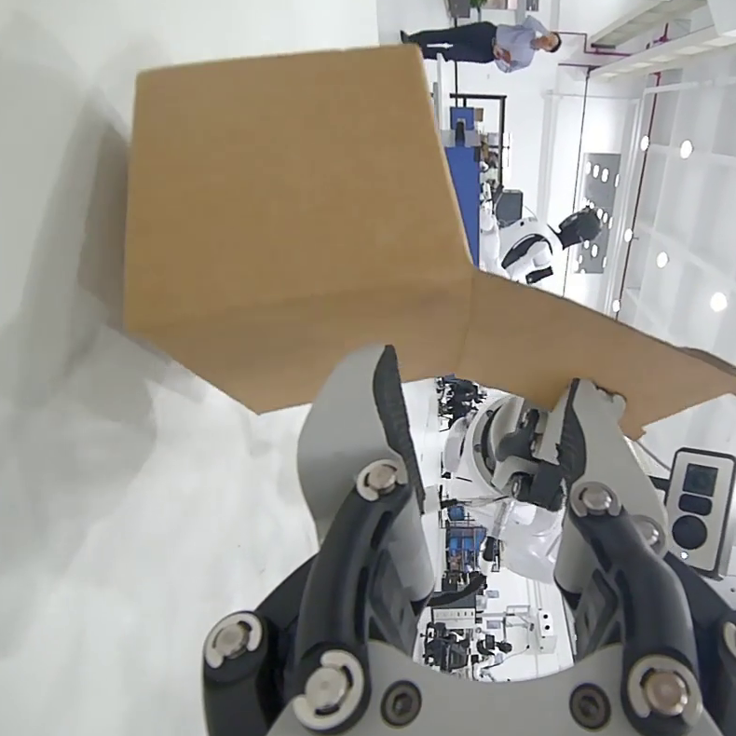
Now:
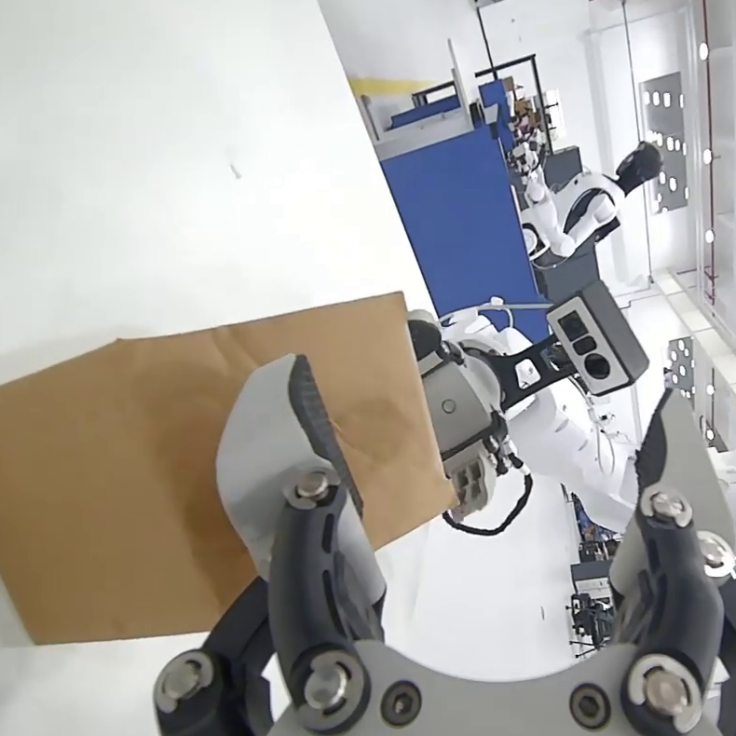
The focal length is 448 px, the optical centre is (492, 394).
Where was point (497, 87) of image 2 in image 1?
[466, 113]
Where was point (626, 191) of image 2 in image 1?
[564, 245]
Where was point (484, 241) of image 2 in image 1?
hidden
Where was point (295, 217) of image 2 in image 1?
hidden
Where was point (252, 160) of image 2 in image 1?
hidden
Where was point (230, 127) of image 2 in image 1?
hidden
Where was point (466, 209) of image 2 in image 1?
hidden
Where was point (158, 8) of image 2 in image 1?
out of view
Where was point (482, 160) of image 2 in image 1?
[457, 177]
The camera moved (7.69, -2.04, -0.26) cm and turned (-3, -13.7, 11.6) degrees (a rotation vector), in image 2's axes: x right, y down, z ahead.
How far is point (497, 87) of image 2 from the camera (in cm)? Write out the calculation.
Same point in image 1: (466, 113)
Lens distortion: too large to triangulate
Depth: about 249.1 cm
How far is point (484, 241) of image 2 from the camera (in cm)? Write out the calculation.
Same point in image 1: hidden, so can't triangulate
Depth: about 109.5 cm
